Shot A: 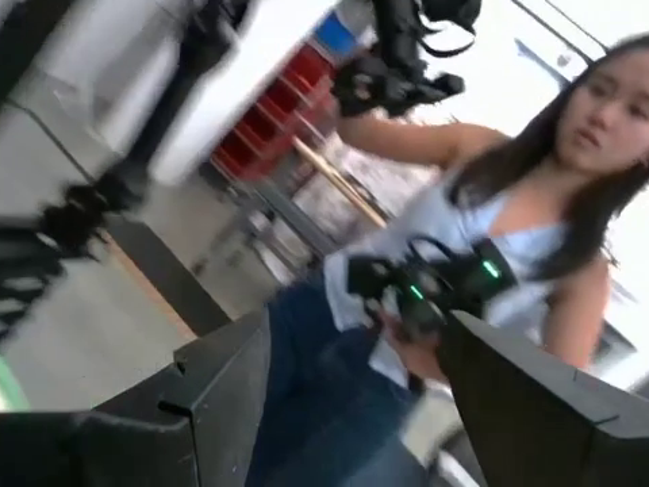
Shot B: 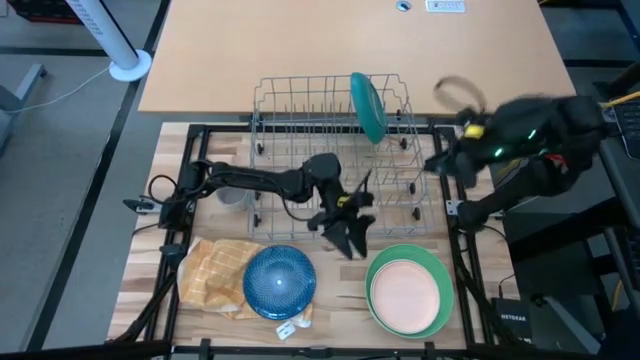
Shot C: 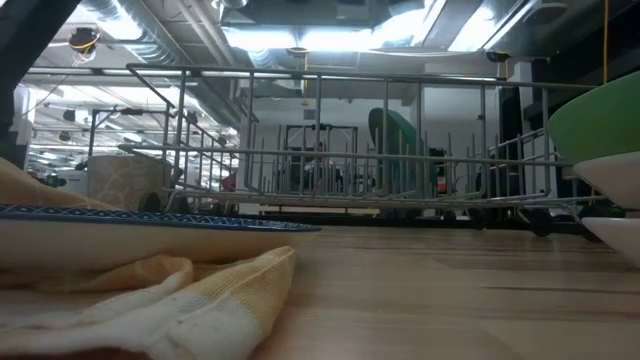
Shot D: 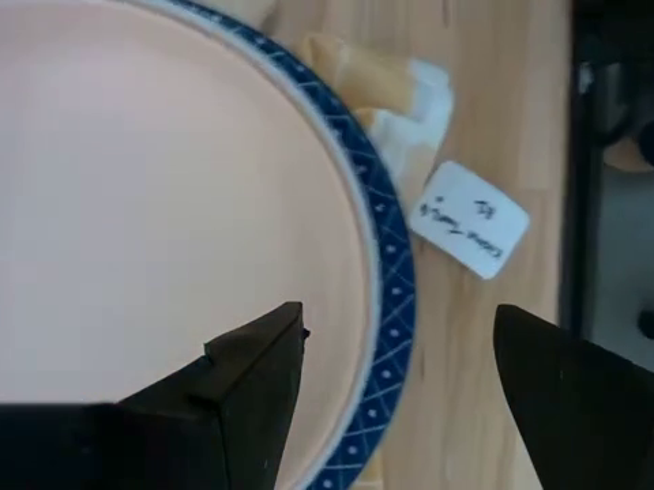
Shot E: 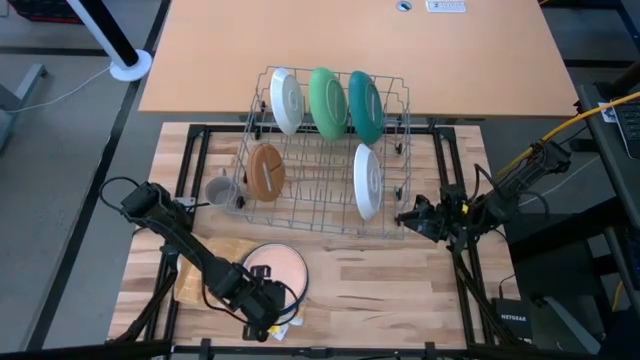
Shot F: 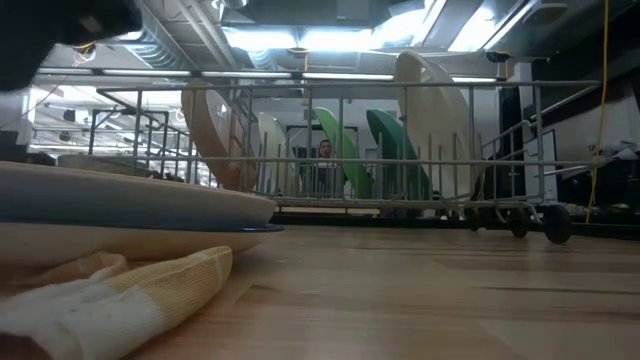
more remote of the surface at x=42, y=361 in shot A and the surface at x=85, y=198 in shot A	the surface at x=42, y=361 in shot A
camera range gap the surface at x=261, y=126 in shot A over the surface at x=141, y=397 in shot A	3.06 meters
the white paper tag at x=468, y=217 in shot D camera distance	0.20 meters
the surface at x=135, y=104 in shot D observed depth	0.16 meters
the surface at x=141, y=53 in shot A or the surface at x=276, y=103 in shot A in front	the surface at x=141, y=53 in shot A
